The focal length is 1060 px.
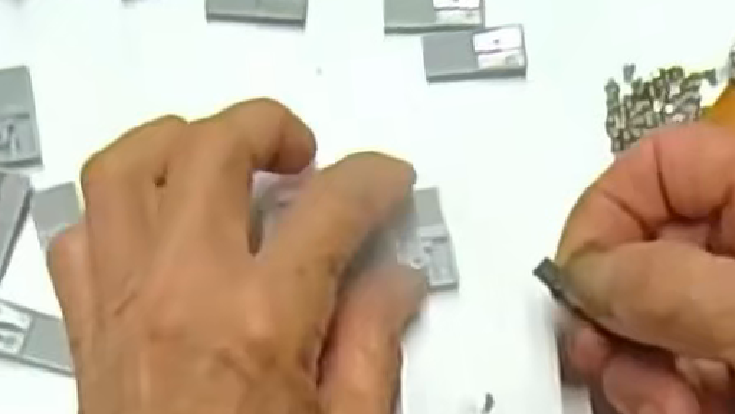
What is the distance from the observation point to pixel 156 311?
21.1cm

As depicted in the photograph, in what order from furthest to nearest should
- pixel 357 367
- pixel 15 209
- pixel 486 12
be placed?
pixel 486 12, pixel 15 209, pixel 357 367

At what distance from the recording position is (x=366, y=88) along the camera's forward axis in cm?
29.0

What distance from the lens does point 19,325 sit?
261 millimetres

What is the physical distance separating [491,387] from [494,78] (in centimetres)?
8.6

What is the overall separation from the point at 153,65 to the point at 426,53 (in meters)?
0.075

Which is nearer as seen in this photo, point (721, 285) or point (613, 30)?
point (721, 285)

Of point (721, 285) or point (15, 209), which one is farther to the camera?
point (15, 209)

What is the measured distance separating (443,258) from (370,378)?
0.052m

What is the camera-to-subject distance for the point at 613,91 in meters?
0.296

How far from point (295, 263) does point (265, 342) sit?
19 millimetres

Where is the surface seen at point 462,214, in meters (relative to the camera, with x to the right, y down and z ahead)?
(0.025, 0.002, 0.278)

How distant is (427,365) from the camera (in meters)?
0.264

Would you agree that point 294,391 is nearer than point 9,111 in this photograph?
Yes

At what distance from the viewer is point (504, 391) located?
26.3cm

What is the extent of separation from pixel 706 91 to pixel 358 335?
128 mm

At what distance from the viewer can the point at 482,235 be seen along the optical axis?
0.277 metres

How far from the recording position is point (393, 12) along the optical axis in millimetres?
298

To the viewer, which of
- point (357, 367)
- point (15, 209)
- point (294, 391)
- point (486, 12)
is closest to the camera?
point (294, 391)

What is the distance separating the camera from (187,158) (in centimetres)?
23.2

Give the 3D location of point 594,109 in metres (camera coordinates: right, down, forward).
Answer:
(0.062, -0.026, 0.293)

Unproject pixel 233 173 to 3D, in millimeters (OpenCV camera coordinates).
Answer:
(-29, -7, 232)
